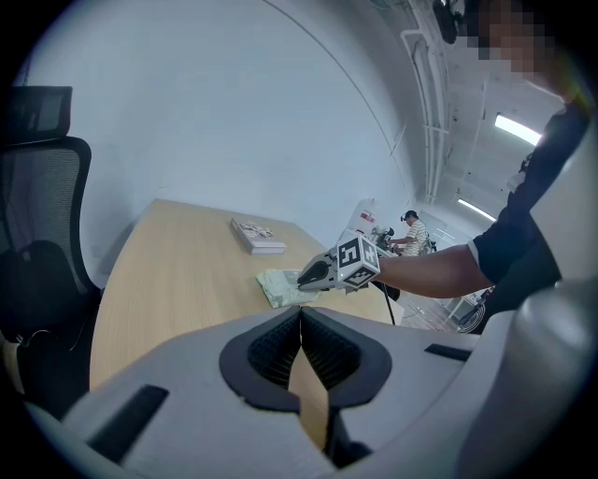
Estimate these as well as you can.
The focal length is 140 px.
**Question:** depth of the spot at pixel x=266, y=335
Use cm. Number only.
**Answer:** 6.3

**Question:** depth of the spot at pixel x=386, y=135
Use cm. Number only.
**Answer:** 143.6

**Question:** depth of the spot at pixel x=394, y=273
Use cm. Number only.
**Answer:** 28.6

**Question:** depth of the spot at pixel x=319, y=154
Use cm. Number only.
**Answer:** 103.8

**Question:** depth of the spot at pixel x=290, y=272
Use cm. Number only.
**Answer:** 38.9

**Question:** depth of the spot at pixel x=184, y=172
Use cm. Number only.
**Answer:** 58.5

